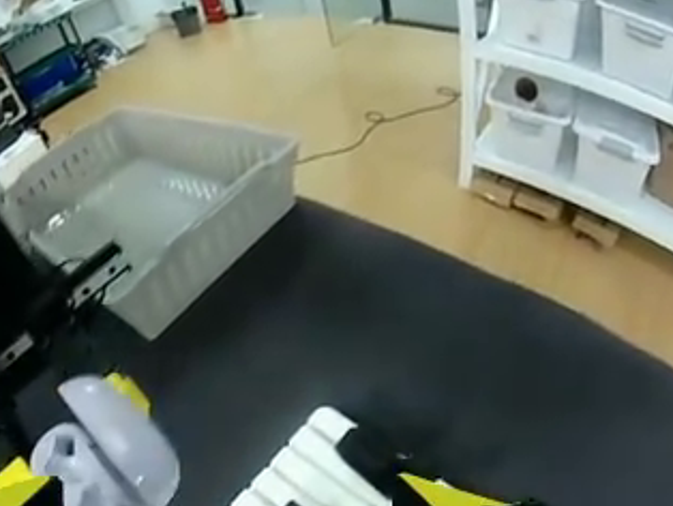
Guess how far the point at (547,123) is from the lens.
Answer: It's 1.33 meters away.
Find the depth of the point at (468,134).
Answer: The camera is 1.57 meters from the point at (468,134).
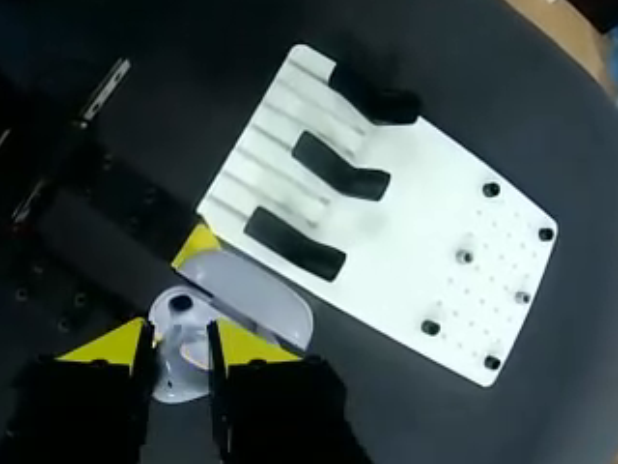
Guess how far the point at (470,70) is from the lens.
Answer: It's 0.33 meters away.
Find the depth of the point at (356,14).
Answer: The camera is 0.31 meters from the point at (356,14).
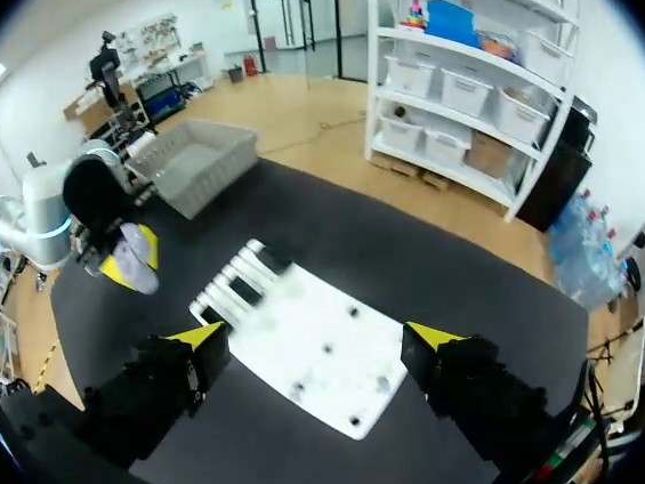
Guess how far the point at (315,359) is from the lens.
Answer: It's 0.27 meters away.
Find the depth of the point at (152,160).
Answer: The camera is 0.55 meters from the point at (152,160).
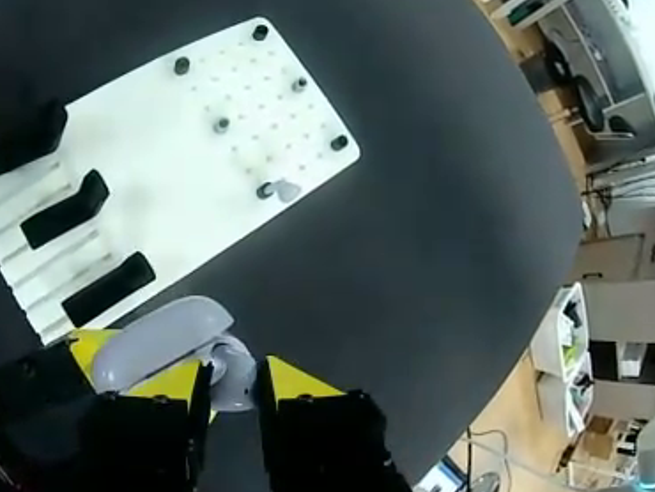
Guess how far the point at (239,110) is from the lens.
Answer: It's 0.28 meters away.
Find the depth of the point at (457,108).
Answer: The camera is 0.40 meters from the point at (457,108).
